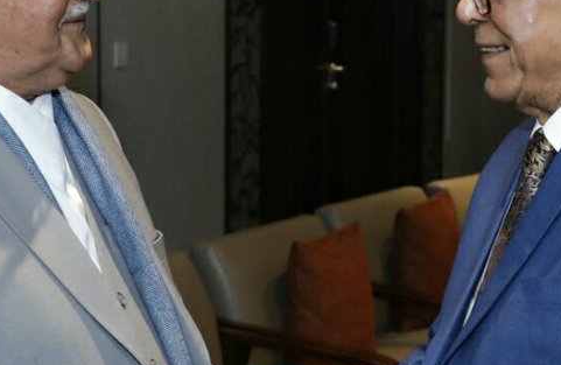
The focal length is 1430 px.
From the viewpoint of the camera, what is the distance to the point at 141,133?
18.7ft

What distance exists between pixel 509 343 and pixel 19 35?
0.74 m

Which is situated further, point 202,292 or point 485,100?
point 485,100

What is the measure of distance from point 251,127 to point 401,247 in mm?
1266

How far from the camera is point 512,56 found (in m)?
1.93

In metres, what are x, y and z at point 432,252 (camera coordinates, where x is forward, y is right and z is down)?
(5.46, 0.58, 0.27)

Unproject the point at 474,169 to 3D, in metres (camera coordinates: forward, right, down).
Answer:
(9.38, 1.27, -0.08)

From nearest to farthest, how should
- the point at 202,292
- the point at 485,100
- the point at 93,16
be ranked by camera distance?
1. the point at 202,292
2. the point at 93,16
3. the point at 485,100

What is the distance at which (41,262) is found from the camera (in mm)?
1754

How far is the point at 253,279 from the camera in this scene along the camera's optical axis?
4.71m

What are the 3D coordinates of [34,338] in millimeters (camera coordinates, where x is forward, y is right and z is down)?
(1718, -296, 188)

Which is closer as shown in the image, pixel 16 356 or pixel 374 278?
pixel 16 356

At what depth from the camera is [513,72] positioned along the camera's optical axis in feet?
6.36

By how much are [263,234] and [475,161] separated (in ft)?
15.7

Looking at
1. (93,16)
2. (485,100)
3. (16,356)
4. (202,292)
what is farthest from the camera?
(485,100)

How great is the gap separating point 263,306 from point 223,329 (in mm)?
259

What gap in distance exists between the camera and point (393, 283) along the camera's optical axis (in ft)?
18.2

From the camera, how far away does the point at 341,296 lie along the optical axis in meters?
4.70

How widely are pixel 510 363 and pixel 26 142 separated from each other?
692 mm

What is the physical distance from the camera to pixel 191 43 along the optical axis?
6.03m

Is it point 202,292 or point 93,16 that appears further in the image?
point 93,16

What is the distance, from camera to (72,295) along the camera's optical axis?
177 centimetres

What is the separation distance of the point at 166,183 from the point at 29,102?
394 centimetres
